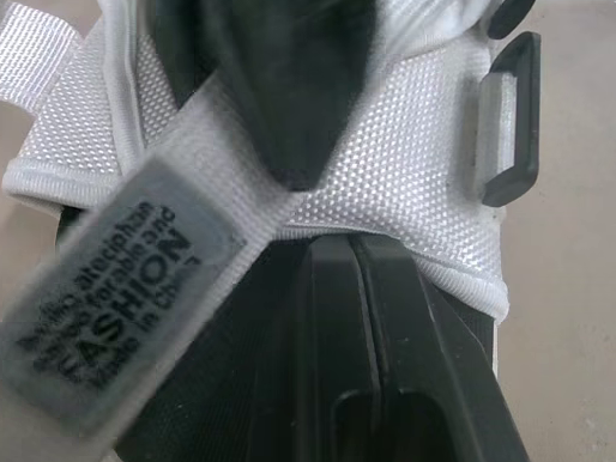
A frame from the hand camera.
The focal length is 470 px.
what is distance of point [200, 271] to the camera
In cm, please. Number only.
6.0
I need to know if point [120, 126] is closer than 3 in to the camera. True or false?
false
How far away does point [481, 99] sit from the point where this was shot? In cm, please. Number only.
10.2
